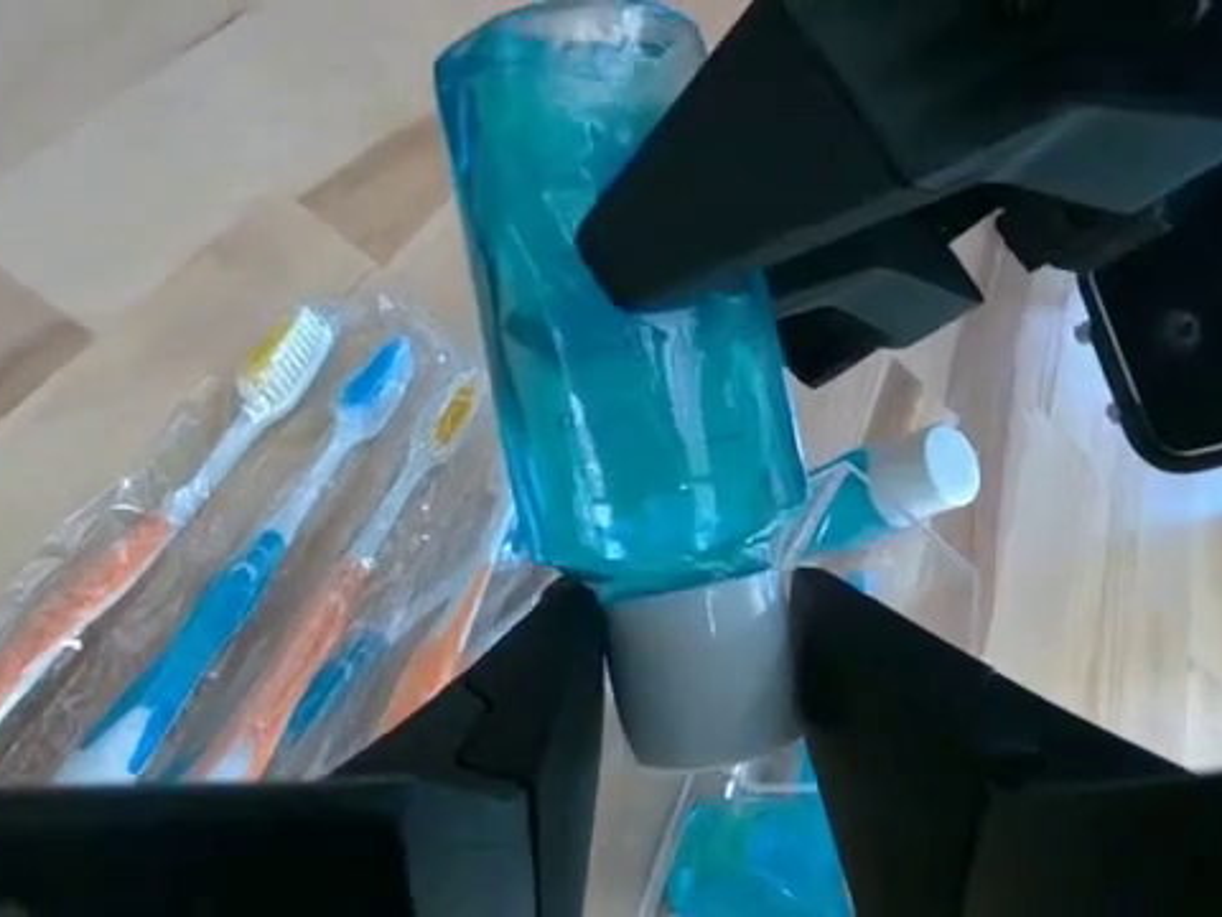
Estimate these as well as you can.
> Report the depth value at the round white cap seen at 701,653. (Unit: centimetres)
8.7 cm
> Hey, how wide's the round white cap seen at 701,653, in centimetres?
2.0 cm
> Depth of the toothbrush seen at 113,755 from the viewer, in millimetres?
167 mm
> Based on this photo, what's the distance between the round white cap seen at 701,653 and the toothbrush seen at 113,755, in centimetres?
14.5 cm
